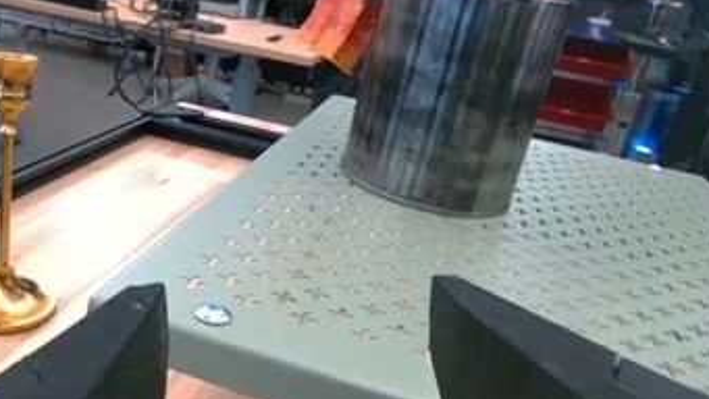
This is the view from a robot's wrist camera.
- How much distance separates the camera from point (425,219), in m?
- approx. 0.274 metres
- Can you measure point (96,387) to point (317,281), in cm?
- approx. 13.7 centimetres
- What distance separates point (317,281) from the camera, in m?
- approx. 0.202 metres
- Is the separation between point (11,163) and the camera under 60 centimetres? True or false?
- true
